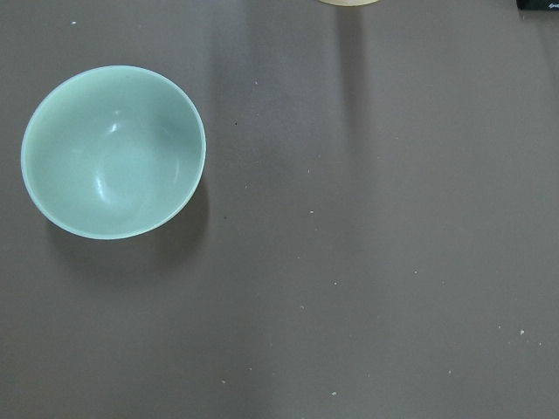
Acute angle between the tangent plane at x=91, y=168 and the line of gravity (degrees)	60 degrees
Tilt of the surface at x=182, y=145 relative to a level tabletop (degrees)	57 degrees
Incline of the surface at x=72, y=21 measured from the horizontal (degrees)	0 degrees
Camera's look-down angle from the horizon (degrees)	78 degrees
